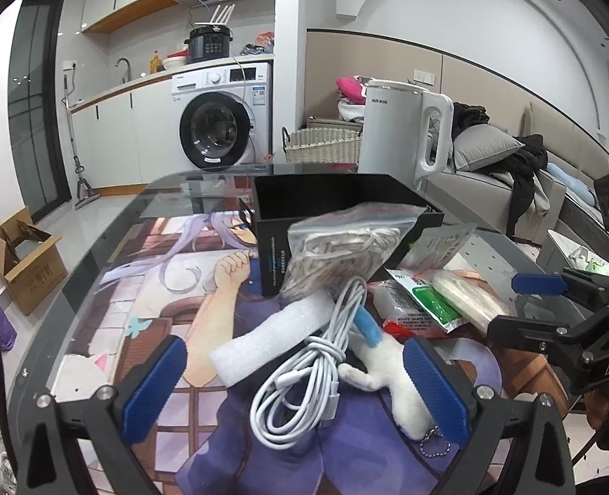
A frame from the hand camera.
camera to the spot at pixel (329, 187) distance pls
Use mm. 309 millimeters
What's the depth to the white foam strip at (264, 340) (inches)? 5.7 inches
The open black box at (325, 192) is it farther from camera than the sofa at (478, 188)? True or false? false
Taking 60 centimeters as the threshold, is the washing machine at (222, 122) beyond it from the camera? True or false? true
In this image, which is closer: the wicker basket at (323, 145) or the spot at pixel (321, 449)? the spot at pixel (321, 449)
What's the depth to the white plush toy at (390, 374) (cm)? 14.3 centimeters
